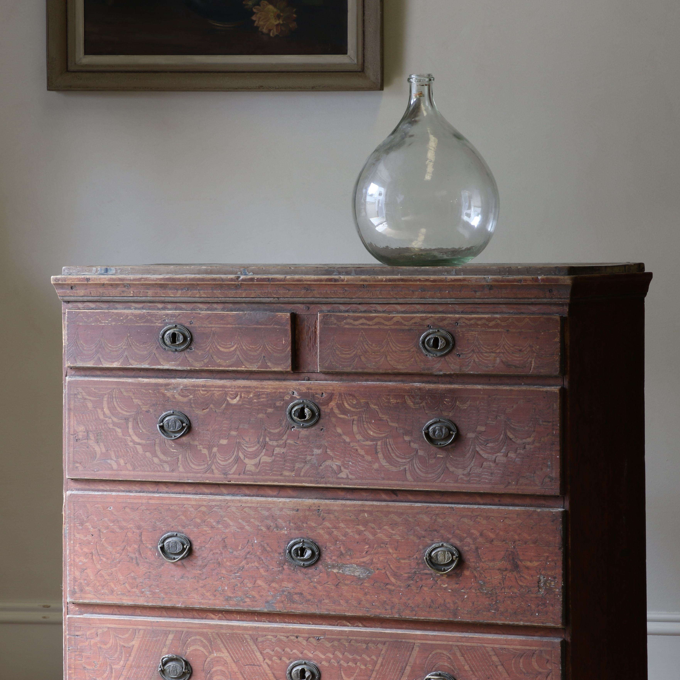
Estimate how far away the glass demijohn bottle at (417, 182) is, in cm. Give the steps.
Opposite edges: (428, 74), (428, 266)
True span: about 39.7 cm
Apparent span = 266 - 74 = 192 px
Focal length: about 1960 px
Distance = focal length * true span / apparent span = 1960 * 39.7 / 192 = 405.3 cm
